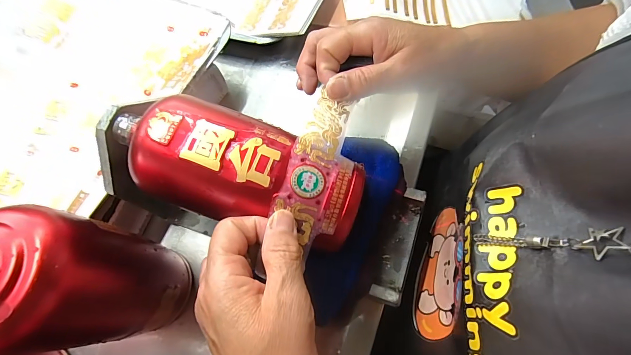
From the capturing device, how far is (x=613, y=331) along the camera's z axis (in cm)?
13.1

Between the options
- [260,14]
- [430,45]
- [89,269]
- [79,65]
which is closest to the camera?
[89,269]

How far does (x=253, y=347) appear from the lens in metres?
0.153

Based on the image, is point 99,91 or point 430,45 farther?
point 99,91

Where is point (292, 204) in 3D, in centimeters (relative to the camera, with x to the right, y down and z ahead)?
(-1.5, 1.8, 20.9)

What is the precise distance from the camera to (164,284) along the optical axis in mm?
267

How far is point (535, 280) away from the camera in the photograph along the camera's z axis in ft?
0.560

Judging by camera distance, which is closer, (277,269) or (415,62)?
(277,269)

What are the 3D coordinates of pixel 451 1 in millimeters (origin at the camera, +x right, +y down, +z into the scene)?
(176, -228, 409)

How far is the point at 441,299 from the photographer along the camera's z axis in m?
0.289

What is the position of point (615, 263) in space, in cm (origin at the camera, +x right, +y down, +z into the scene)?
(14.2, 4.0, 14.9)

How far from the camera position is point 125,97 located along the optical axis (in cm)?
34.7

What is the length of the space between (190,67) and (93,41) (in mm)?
154

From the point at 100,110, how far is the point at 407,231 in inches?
13.75

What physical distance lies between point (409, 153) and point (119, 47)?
1.179 feet

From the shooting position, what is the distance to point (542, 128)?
0.188 meters

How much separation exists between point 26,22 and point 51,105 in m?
0.132

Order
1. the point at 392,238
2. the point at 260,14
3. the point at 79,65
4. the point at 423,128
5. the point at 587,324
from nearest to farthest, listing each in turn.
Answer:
the point at 587,324 < the point at 392,238 < the point at 423,128 < the point at 79,65 < the point at 260,14

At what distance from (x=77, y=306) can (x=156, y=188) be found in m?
0.086

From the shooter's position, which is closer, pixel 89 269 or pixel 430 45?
pixel 89 269

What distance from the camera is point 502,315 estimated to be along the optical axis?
0.180 m

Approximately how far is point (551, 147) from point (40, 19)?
0.551m

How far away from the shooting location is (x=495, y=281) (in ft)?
0.632
